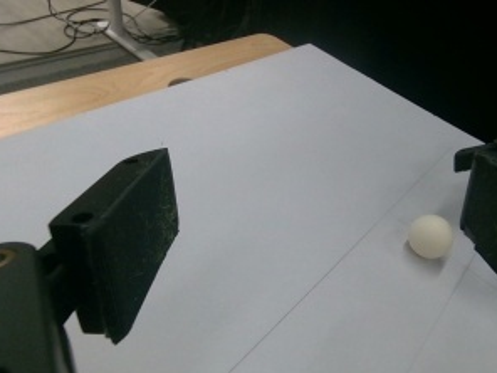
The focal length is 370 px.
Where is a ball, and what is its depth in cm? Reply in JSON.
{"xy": [430, 236], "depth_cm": 32.3}
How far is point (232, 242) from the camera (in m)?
0.310
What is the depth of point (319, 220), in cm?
35.1
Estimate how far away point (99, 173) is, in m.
0.329
